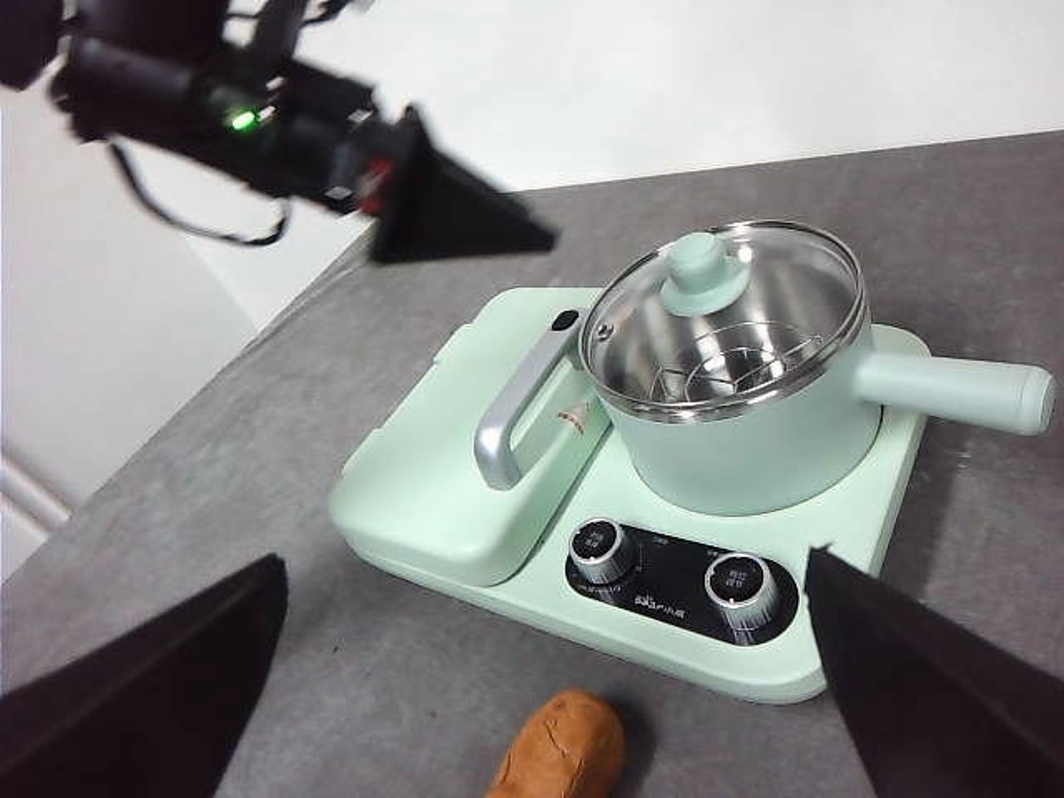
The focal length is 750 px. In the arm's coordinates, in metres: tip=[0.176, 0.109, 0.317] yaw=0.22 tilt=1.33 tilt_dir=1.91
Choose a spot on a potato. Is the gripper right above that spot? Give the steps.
Potato: at (559, 747)
Where the gripper would land: below the picture
Offset right in the picture ~ -0.104 m
Offset up in the picture ~ 0.117 m
Picture right, in the arm's axes = (cos(yaw), sin(yaw)) = (cos(0.22), sin(0.22)) = (0.976, 0.218)
Picture up, in the arm's axes = (-sin(yaw), cos(yaw)) = (-0.218, 0.976)
Move = offset right * picture right + offset up * picture up = -0.104 * (0.976, 0.218) + 0.117 * (-0.218, 0.976) = (-0.127, 0.092) m
Target = tip + move = (0.176, 0.109) + (-0.127, 0.092) = (0.049, 0.201) m
Distance to move = sqrt((-0.127)**2 + 0.092**2) = 0.157 m
Lined up (within 0.02 m)? 0.157 >= 0.02, so no
